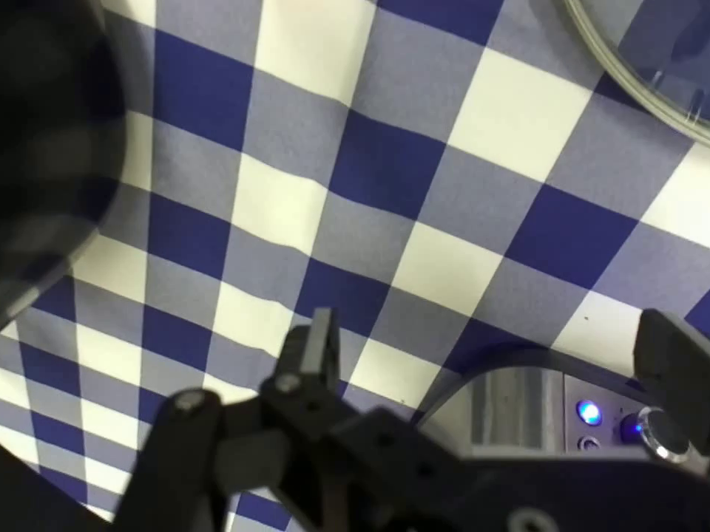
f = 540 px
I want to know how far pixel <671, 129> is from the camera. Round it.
20 cm, roughly.
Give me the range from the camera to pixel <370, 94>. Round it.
22 cm, roughly.
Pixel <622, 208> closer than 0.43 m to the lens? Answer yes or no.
Yes
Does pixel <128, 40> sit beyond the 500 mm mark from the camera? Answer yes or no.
No
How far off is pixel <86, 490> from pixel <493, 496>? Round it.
52 cm or so.
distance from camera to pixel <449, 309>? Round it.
Approximately 28 cm.
